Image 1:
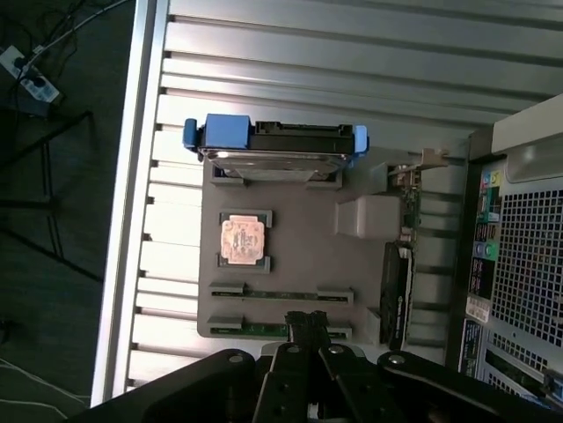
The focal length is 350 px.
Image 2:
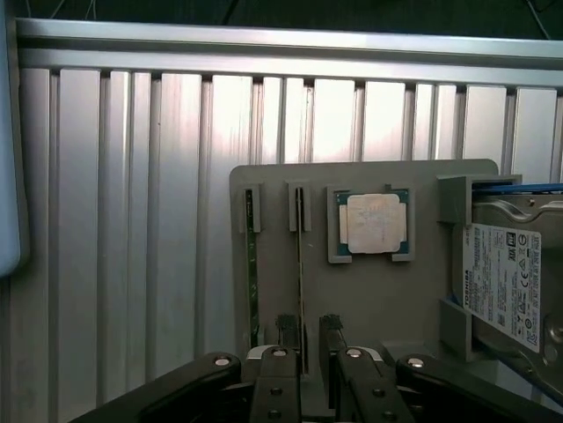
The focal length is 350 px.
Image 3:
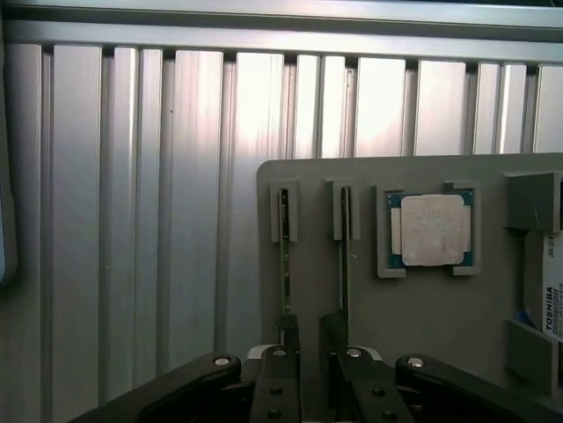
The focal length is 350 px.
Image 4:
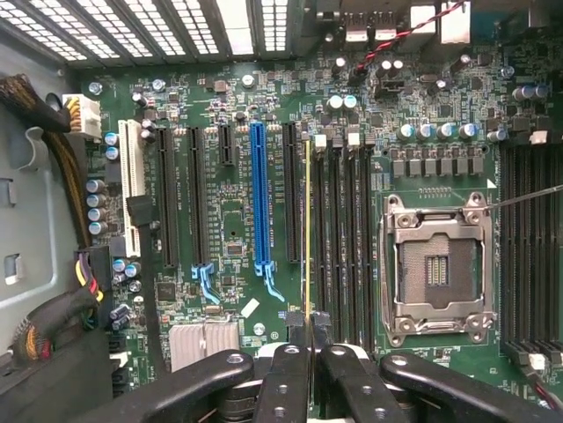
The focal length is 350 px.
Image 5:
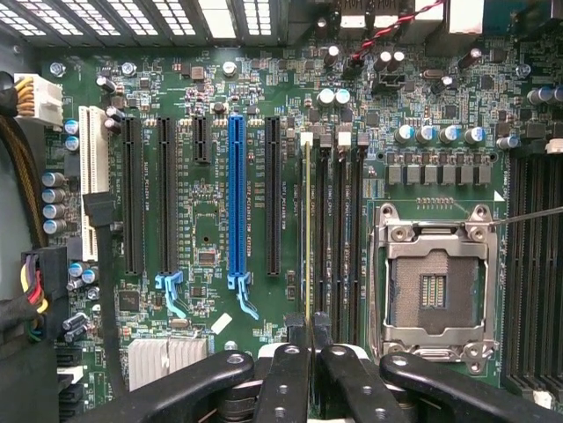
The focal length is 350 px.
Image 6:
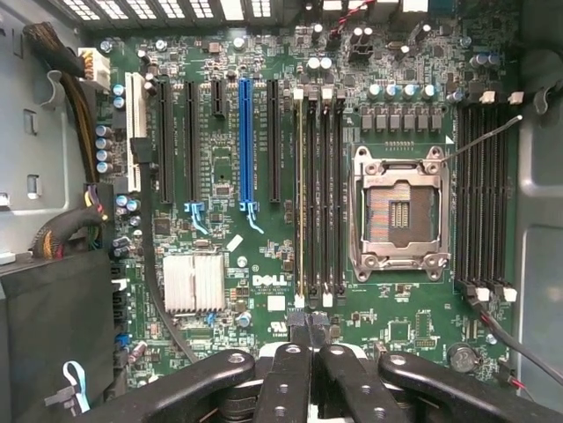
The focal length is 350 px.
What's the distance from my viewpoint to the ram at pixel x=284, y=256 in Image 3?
20.5 cm
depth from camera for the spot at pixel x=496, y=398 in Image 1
8.1 cm
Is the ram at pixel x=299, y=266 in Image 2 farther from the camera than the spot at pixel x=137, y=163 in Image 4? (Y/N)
Y
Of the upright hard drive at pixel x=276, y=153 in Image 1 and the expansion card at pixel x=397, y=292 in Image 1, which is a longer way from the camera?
the expansion card
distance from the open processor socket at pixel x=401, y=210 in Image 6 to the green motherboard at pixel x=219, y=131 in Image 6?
15.2 cm
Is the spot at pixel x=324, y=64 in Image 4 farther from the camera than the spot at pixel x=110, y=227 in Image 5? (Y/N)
Y
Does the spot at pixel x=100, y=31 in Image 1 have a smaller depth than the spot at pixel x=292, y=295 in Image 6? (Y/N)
N
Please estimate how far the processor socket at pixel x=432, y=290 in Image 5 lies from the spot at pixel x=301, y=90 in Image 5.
14.0 cm
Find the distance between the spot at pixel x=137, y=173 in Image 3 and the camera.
23.0 cm
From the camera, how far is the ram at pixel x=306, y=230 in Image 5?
20.0 cm
